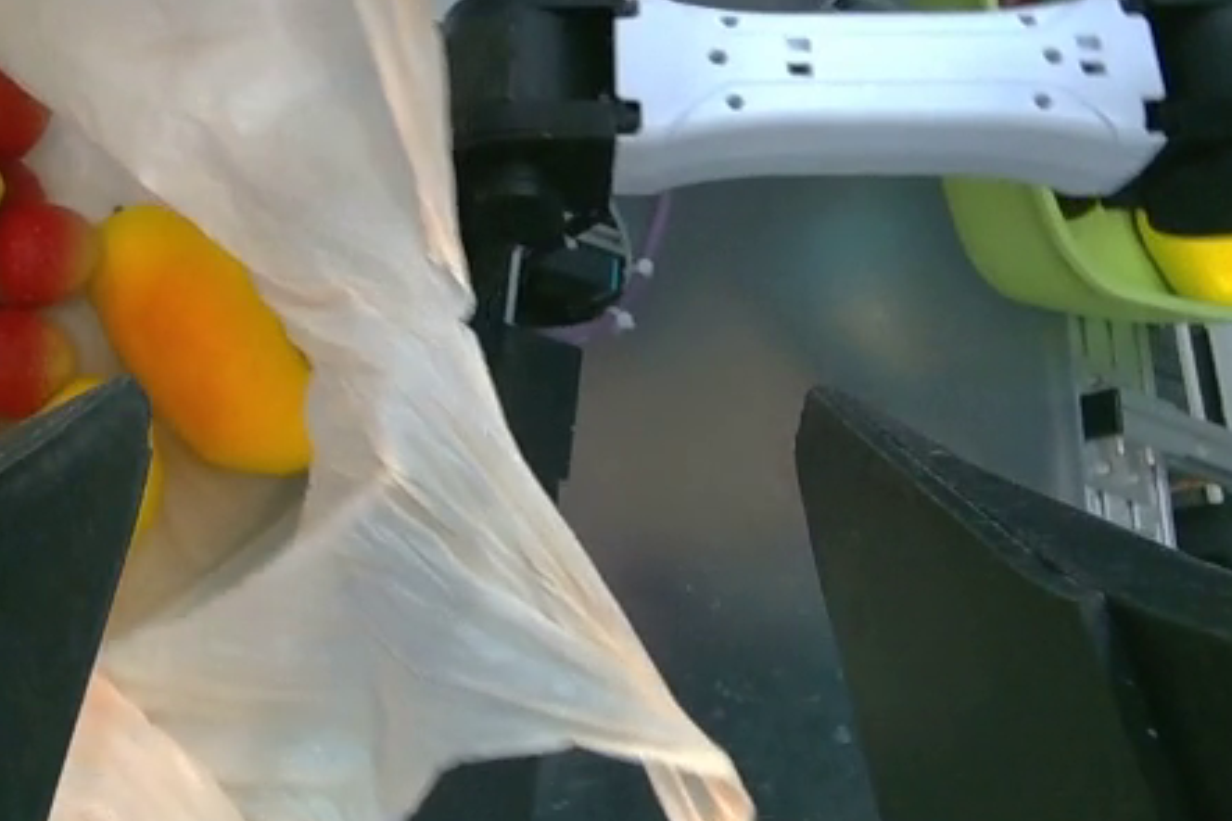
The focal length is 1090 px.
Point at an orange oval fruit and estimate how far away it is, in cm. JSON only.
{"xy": [204, 346], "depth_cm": 38.6}
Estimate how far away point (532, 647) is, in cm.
21.3
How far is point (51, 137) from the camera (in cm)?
39.9
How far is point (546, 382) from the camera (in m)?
0.513
